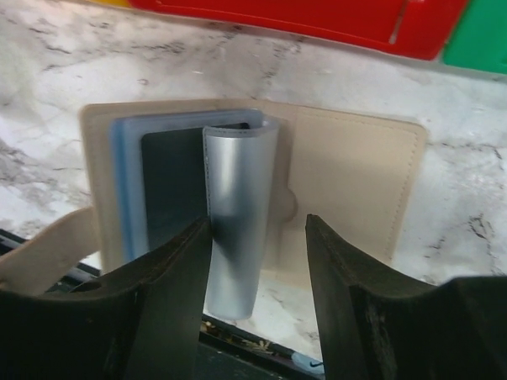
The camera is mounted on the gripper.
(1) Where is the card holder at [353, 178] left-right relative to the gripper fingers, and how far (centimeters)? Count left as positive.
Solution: -4.7
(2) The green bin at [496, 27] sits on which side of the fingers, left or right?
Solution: right
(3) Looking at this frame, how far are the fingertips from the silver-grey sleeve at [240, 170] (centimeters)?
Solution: 2.7
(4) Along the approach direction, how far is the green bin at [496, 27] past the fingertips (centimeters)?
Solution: 0.7
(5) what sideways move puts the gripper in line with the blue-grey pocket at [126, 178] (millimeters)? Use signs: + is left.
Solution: +51
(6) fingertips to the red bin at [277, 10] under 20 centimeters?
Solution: Yes
